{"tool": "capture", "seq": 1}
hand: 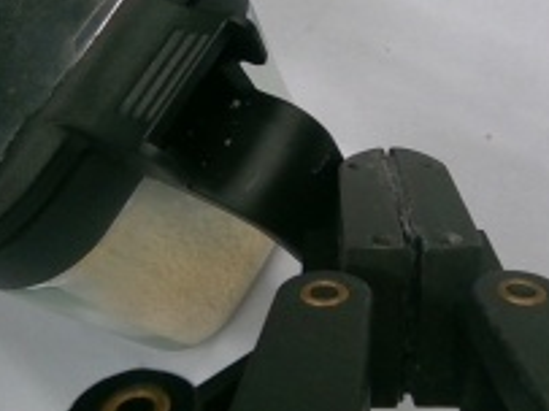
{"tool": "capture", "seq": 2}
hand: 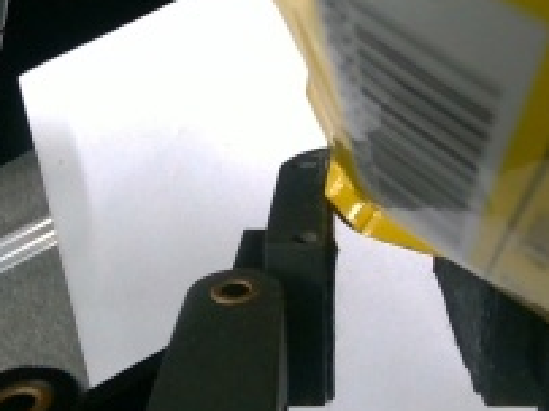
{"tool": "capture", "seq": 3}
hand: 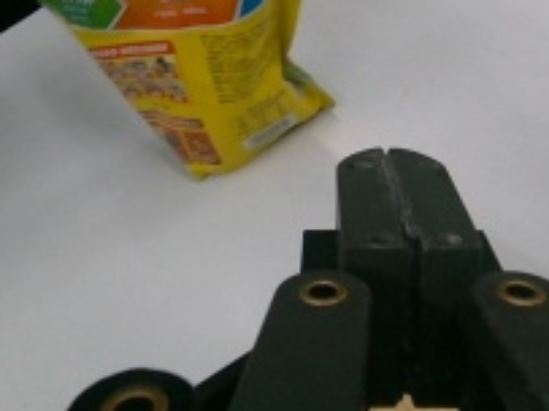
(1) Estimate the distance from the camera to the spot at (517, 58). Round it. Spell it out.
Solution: thirty-three centimetres
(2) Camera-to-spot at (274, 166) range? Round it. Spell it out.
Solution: thirty-five centimetres
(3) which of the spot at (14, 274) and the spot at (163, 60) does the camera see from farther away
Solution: the spot at (14, 274)
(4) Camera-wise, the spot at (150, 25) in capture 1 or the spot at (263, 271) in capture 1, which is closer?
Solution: the spot at (150, 25) in capture 1
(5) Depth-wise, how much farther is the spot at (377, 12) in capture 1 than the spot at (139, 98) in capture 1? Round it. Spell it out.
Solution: ten centimetres
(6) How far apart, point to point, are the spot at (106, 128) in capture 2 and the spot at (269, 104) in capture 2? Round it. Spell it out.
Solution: nine centimetres
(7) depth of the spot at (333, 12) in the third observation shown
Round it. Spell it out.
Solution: forty-one centimetres
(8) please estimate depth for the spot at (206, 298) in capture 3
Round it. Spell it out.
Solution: thirty-two centimetres
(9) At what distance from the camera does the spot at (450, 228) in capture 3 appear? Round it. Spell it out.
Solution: eight centimetres
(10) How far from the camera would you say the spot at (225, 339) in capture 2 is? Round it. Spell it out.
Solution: seven centimetres
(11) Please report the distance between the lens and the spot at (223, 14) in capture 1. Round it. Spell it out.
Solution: nine centimetres
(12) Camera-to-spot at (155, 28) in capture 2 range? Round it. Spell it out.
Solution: thirty-seven centimetres
